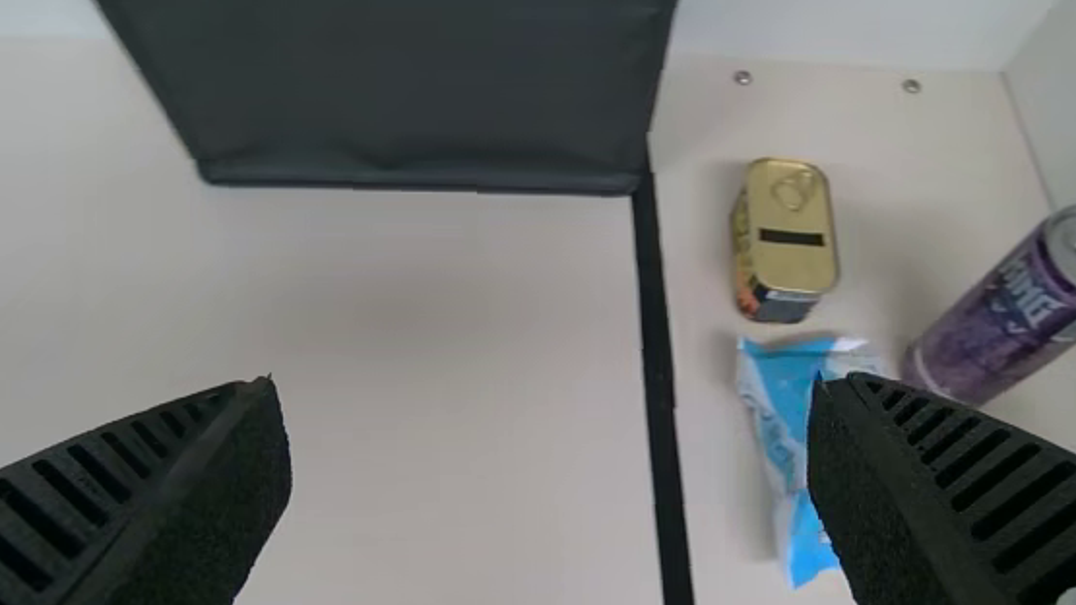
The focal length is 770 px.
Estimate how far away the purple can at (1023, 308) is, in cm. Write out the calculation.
Physical size ≈ 5.4 cm
Edge pixels: (991, 272), (1063, 352)
Apparent size = sqrt((1063 - 991)^2 + (352 - 272)^2) = 108 px
Depth = focal length * physical size / apparent size = 770 * 5.4 / 108 = 38.5 cm
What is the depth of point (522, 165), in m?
0.51
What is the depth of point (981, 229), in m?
0.55
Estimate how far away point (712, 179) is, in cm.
54.5
